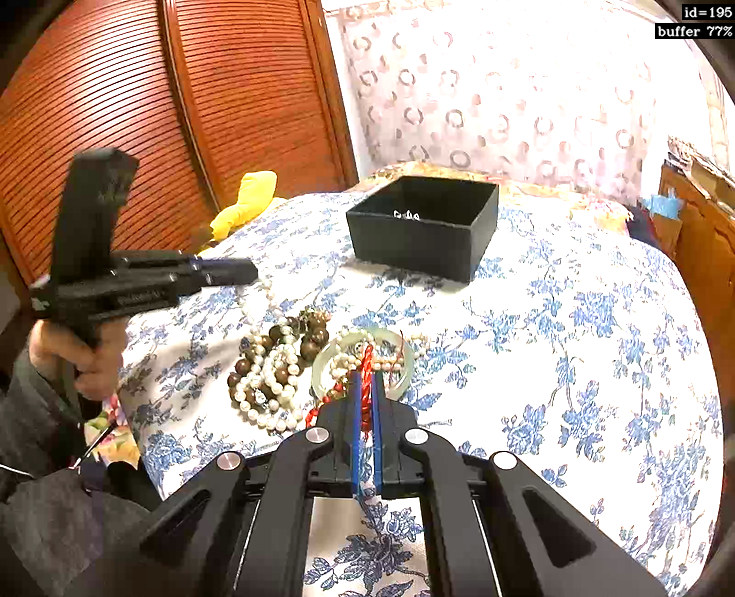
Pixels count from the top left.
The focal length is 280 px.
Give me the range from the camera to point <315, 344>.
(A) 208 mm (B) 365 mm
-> A
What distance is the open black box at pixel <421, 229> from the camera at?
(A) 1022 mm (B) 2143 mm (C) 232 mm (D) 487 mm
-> C
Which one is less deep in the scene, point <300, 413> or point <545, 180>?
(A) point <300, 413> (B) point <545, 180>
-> A
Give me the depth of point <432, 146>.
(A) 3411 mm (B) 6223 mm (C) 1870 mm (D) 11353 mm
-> C
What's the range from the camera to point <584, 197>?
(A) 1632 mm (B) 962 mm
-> B
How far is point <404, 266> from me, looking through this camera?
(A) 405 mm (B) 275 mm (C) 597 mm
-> B
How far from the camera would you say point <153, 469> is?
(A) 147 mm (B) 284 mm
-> A
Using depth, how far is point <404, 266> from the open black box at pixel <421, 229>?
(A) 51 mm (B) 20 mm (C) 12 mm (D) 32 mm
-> A
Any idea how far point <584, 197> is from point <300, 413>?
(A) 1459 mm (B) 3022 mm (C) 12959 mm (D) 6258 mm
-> A
